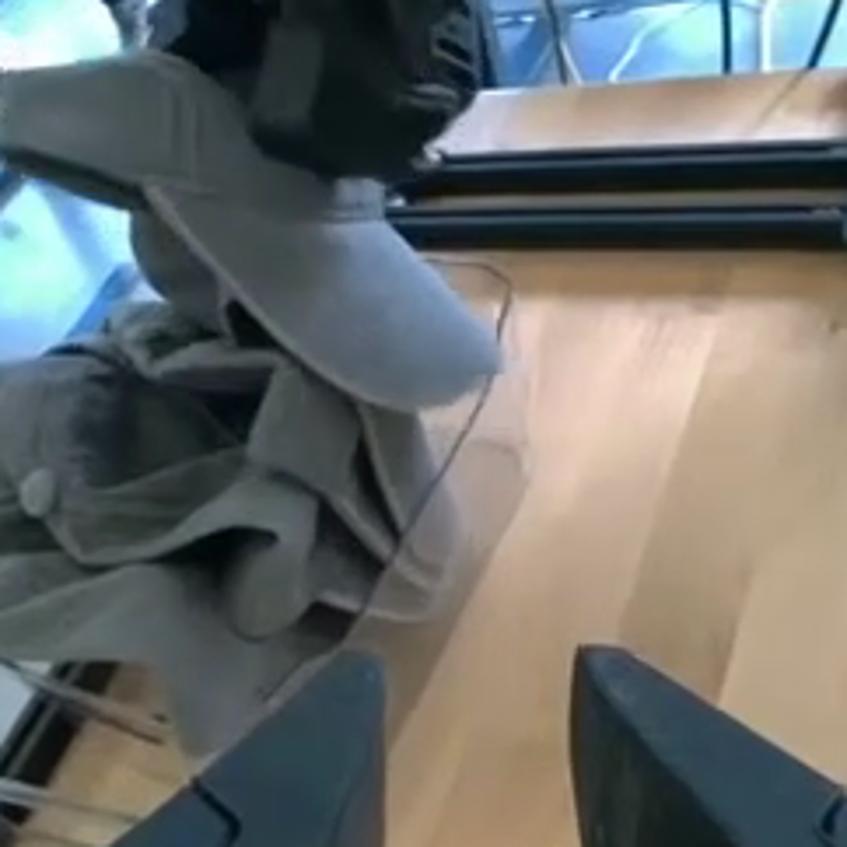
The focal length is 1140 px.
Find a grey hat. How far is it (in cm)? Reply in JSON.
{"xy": [120, 127], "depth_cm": 37.1}
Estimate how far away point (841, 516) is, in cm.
49.5
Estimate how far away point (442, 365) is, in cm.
41.4
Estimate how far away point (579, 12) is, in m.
2.703
